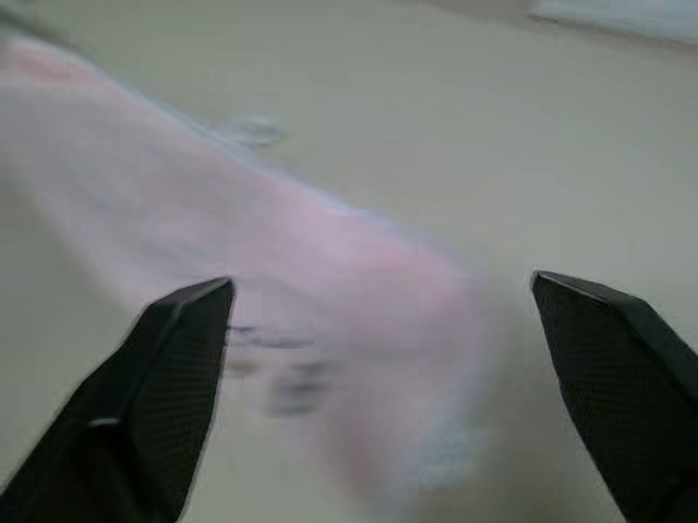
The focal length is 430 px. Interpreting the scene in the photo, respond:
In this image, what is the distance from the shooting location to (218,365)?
3.53 inches

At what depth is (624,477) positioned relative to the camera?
69 mm

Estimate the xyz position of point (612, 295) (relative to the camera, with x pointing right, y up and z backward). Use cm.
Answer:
(4.8, -0.6, -7.7)

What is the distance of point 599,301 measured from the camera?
0.250 ft

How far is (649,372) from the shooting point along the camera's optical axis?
0.06m

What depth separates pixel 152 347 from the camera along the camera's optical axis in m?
0.07

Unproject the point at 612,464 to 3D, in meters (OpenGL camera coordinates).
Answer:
(0.045, -0.034, -0.072)

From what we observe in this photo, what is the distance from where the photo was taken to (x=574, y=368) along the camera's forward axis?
8.4cm

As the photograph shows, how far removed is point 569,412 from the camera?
8.5 centimetres

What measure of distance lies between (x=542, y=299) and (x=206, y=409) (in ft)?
0.25

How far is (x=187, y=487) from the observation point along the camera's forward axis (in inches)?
2.82

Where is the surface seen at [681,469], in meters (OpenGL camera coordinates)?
(0.047, -0.029, -0.060)

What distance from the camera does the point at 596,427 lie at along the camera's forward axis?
0.08 metres

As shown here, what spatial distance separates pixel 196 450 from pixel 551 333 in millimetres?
76
